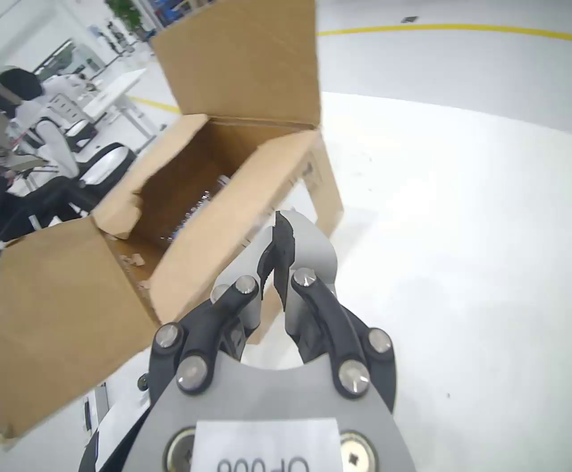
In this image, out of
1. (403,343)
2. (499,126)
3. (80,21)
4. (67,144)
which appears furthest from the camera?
(80,21)

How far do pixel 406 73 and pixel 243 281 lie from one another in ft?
6.093

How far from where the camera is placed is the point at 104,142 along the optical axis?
10.319 feet

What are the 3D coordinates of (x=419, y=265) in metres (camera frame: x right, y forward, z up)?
(0.176, 0.255, -0.045)

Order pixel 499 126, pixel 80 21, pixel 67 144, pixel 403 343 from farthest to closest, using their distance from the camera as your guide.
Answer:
pixel 80 21 → pixel 67 144 → pixel 499 126 → pixel 403 343

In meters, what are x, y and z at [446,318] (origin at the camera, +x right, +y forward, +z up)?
(0.185, 0.220, -0.096)

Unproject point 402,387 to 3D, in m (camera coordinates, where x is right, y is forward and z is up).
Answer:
(0.130, 0.209, -0.163)

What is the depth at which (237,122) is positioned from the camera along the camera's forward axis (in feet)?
0.999

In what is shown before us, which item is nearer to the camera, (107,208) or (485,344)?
(485,344)

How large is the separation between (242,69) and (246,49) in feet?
0.070

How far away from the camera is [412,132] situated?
13.81 inches

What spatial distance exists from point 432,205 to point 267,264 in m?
0.284

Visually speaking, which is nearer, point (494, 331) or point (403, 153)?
point (494, 331)

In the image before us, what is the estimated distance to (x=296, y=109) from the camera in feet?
0.758

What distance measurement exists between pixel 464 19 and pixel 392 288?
234.9cm

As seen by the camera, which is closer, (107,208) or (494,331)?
(494,331)

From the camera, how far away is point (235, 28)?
0.209 metres

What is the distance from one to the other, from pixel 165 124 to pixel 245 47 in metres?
2.818

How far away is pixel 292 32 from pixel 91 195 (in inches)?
81.19

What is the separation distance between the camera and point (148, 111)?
296.0 cm

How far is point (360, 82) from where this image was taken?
1.473 m

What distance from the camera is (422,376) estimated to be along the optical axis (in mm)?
206

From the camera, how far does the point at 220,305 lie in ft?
0.255
